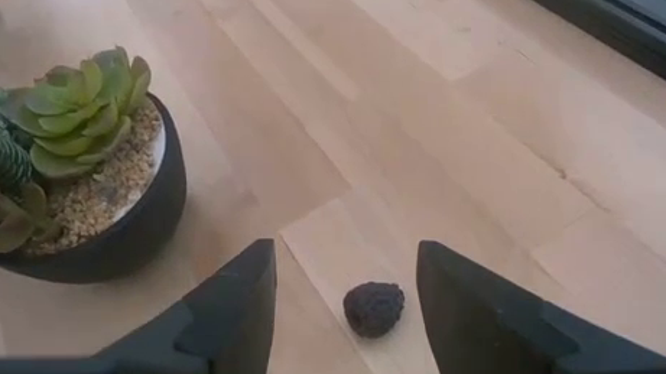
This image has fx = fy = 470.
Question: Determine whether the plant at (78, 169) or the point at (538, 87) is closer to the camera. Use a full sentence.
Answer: Of the two, the plant at (78, 169) and the point at (538, 87), the one nearest the camera is the plant at (78, 169).

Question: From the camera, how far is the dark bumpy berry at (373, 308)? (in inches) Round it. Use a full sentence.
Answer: The z-distance from the camera to the dark bumpy berry at (373, 308) is 8 inches.

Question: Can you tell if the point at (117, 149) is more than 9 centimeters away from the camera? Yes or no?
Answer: yes

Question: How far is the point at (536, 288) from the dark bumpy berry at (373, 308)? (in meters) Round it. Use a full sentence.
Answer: As the crow flies, the point at (536, 288) to the dark bumpy berry at (373, 308) is 0.08 meters.

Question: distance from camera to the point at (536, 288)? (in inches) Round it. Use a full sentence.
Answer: The estimated depth of the point at (536, 288) from the camera is 9 inches.

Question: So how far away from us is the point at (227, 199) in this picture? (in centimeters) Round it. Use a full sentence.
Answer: The point at (227, 199) has a depth from the camera of 25 centimeters.

